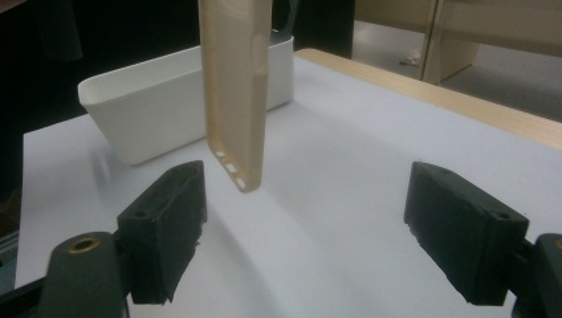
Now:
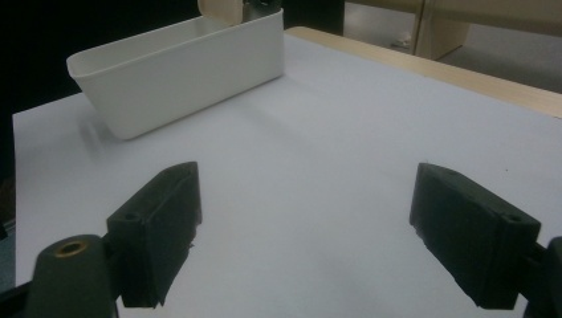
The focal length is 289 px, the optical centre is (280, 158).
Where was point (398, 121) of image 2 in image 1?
[409, 153]
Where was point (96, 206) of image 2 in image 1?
hidden
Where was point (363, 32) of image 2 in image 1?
[372, 50]
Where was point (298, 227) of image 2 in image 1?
[305, 268]
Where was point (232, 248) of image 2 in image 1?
[236, 289]
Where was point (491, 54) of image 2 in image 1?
[501, 74]
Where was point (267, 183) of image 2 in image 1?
[273, 218]
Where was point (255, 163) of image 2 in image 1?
[261, 195]
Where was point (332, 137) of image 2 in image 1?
[340, 169]
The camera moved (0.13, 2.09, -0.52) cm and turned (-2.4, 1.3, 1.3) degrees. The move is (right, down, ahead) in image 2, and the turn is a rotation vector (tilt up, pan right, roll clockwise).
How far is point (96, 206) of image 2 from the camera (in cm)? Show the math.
In image 1: hidden, so can't triangulate
Depth by eye ≈ 28.5 cm
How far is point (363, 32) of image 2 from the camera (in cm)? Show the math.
In image 1: (372, 50)
Lens distortion: small
Corrected for the turn = (372, 50) rotated by (2.4, -1.3, -1.3) degrees = (364, 35)
Parallax in y = 35 - 32 = 3 px, too small to triangulate
Depth by eye ≈ 237.6 cm
